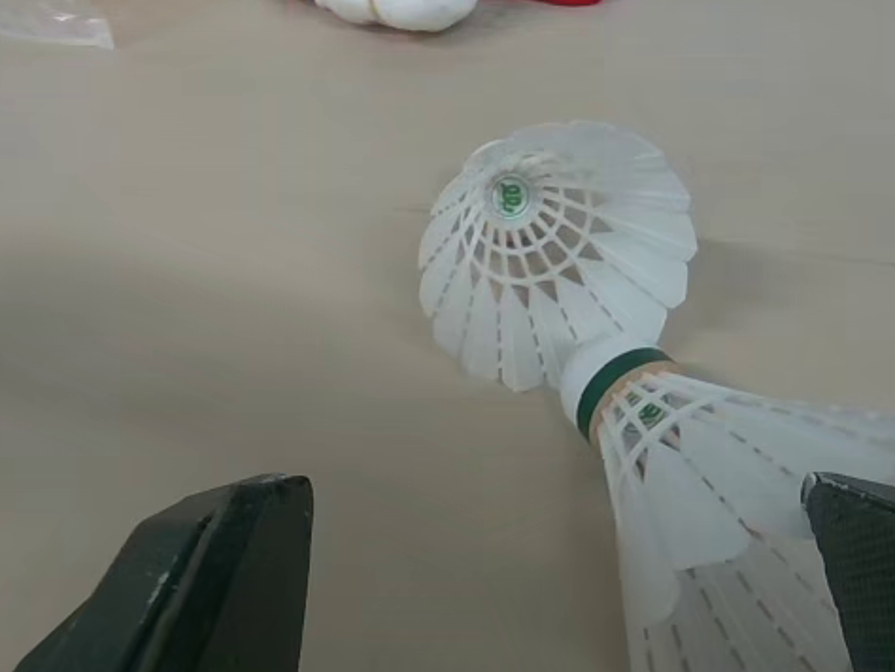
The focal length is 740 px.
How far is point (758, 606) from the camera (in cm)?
11.7
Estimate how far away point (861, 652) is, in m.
0.087
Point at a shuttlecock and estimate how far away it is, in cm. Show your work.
Location: (561, 242)
Edges: (423, 307), (686, 192)
Size in the image = sqrt((686 - 423)**2 + (307 - 192)**2) = 287 px
Physical size ~ 7.4 cm
Distance from the camera = focal length * physical size / size in the image = 740 * 7.4 / 287 = 19.1 cm
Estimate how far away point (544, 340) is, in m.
0.186
